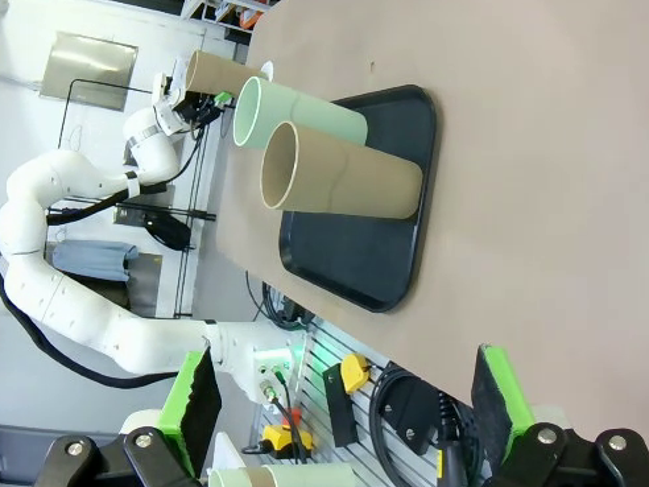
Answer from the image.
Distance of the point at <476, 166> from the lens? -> ~44.0 cm
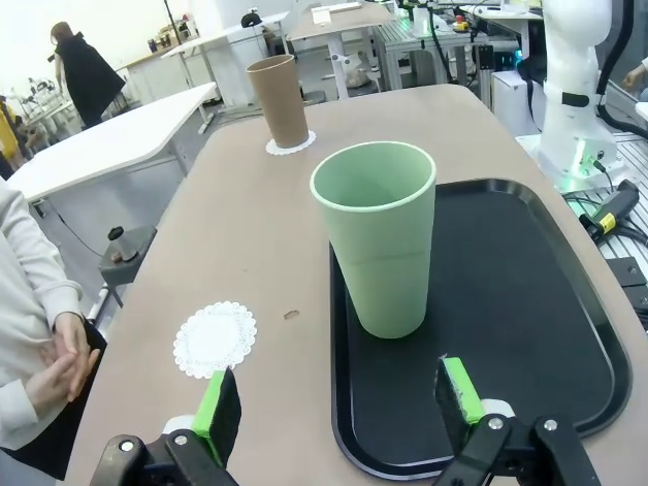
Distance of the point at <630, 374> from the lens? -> ~22.5 cm
